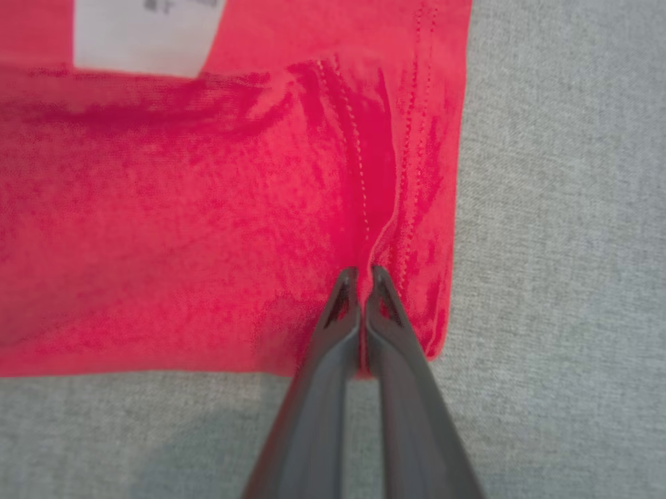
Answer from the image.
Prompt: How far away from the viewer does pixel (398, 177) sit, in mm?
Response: About 106 mm from the camera.

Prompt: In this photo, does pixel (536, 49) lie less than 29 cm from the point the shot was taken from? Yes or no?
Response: yes

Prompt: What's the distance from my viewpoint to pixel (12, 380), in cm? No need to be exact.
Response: I'd estimate 9 cm.

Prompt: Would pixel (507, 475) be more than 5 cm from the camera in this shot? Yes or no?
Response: yes

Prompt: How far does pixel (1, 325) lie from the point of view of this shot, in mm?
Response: I'd say 95 mm.

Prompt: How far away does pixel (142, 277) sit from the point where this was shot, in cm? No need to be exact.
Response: It's about 10 cm away.

